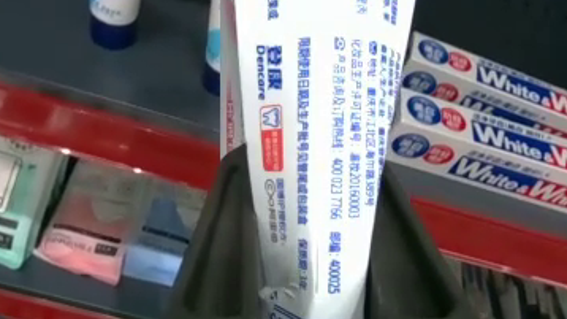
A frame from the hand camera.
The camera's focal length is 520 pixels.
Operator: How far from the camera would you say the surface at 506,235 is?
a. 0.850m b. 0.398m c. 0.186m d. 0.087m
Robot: b
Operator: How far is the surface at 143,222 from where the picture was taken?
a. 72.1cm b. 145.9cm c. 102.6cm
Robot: a
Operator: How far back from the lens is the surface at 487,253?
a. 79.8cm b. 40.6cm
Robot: b
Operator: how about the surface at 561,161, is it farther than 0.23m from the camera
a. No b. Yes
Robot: b
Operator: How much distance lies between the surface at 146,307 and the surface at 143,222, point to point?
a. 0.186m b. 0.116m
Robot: b
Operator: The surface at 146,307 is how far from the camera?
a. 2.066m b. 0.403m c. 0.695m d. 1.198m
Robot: c
